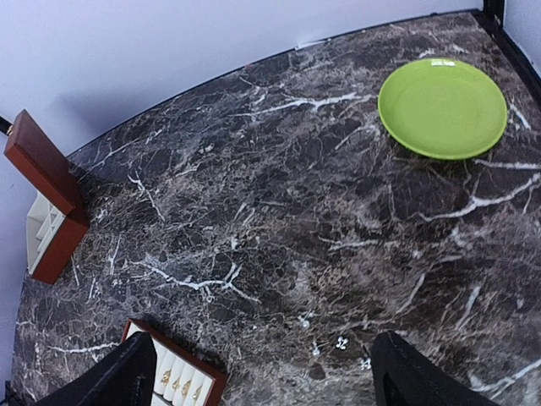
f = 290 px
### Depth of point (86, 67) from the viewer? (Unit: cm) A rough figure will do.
49

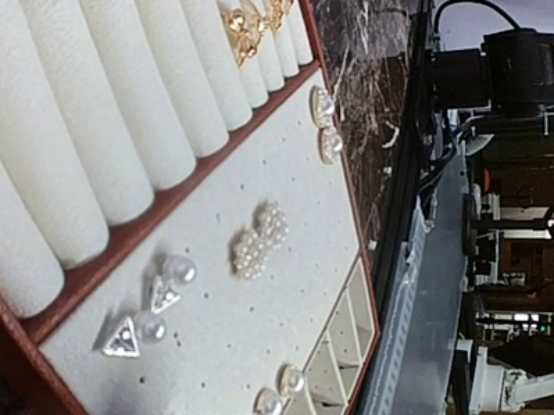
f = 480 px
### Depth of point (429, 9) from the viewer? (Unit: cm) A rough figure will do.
57

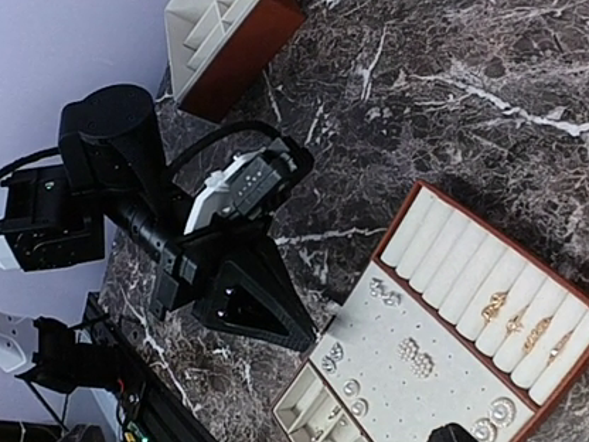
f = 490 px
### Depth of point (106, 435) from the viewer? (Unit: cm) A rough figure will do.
63

